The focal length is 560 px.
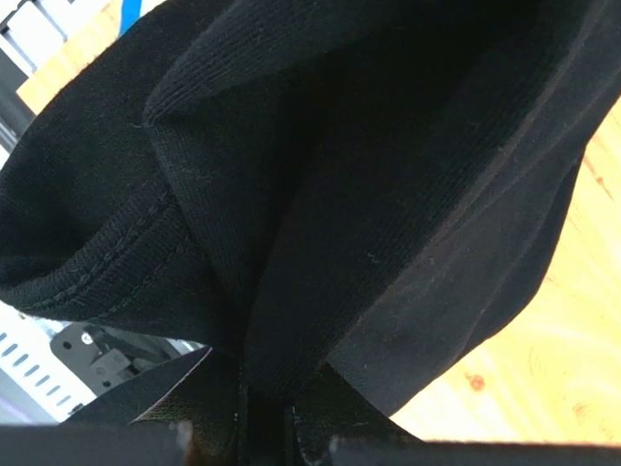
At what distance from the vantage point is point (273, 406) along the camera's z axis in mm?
86

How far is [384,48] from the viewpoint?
10.5cm

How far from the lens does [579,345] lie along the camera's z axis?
0.394 m

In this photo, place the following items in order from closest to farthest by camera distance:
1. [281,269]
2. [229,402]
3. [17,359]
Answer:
[229,402] < [281,269] < [17,359]

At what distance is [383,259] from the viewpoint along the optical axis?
0.094 meters

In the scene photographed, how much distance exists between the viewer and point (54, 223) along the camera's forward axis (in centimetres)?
10.2

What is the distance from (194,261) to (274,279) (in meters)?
0.015

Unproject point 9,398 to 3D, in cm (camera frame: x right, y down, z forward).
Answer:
(-23.3, 12.8, 41.4)

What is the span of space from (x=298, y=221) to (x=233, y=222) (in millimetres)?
12

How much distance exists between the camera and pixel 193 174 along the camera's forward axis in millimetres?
97

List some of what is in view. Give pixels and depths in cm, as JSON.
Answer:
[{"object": "black shirt", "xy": [360, 162], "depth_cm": 10.4}]

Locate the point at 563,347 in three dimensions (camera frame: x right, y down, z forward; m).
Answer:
(0.173, 0.079, 0.395)

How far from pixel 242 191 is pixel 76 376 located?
0.356m

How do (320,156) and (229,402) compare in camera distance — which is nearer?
(229,402)

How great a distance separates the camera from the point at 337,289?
96 millimetres

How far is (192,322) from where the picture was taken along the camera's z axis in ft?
0.358

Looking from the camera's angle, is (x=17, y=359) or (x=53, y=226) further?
(x=17, y=359)

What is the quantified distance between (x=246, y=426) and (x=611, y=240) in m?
0.356
